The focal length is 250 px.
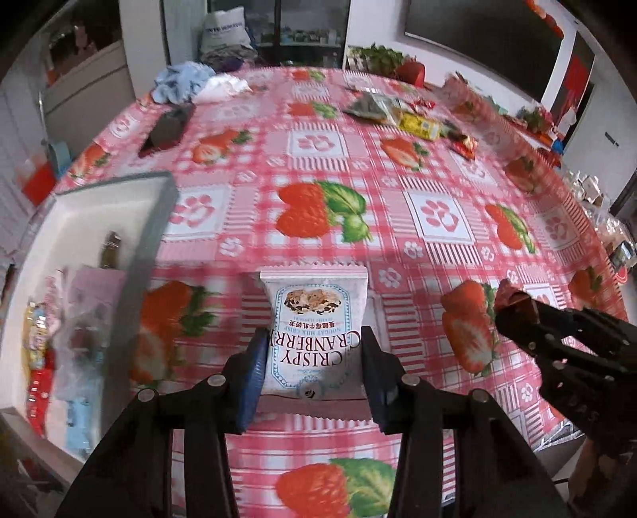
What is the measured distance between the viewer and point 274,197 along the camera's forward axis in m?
0.225

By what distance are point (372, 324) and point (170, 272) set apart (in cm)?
16.4

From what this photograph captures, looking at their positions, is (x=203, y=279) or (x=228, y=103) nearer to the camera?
(x=203, y=279)

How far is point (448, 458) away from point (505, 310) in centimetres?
11.1

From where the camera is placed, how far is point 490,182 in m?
0.289

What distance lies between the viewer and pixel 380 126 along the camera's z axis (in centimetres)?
33.0

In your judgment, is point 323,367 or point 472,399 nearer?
point 472,399

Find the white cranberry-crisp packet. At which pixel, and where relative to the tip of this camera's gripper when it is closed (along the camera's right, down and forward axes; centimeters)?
(315,319), offset (0.1, -1.3, -1.9)

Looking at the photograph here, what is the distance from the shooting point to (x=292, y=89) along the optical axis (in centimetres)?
40.4

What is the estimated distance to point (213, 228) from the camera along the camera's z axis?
20.2 centimetres

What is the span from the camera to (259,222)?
0.682ft

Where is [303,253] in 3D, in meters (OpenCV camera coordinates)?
(-0.007, -0.015, 0.194)

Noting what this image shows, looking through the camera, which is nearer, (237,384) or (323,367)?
(237,384)

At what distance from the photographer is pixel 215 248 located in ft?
0.629

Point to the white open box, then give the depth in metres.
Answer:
(116, 199), 0.205 metres

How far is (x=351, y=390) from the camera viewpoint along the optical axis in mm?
97

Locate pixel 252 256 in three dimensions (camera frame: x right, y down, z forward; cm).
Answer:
(-4.7, -1.3, 19.0)

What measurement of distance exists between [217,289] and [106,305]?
0.280ft

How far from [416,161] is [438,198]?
7.7 centimetres
